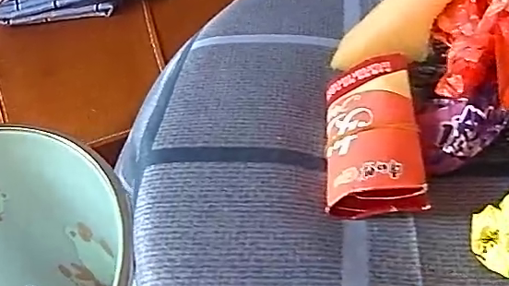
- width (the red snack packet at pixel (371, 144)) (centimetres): 4
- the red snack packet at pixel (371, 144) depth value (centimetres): 25
